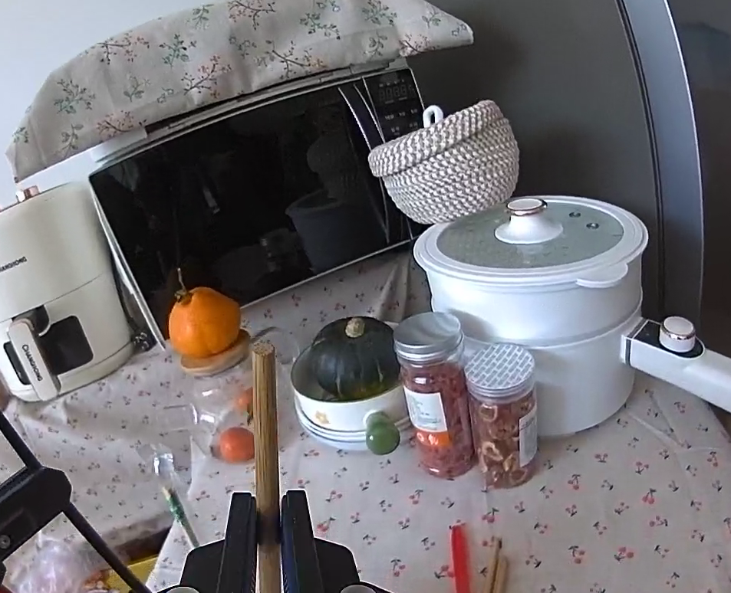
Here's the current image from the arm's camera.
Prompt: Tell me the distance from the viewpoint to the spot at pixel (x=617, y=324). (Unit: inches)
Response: 14.6 in

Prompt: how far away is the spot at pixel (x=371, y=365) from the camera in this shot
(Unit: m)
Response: 0.470 m

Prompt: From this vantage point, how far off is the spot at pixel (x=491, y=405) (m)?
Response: 0.359 m

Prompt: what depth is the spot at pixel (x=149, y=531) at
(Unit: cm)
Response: 61.4 cm

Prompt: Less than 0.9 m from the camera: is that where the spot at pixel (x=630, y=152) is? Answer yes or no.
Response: yes

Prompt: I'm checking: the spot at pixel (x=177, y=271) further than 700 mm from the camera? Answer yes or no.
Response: no

